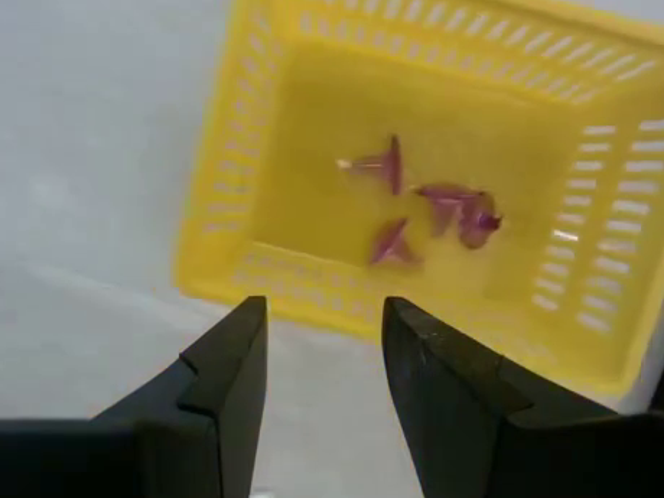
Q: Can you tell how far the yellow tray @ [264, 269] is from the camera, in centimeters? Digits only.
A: 17.9
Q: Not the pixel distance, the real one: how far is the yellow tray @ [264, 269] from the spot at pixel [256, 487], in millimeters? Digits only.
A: 113
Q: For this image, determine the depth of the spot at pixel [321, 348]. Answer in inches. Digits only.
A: 8.4
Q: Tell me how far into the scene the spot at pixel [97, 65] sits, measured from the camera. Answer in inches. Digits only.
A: 7.5
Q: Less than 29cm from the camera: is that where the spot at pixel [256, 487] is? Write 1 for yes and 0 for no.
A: 1
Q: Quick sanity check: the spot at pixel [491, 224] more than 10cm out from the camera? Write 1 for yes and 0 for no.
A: 1
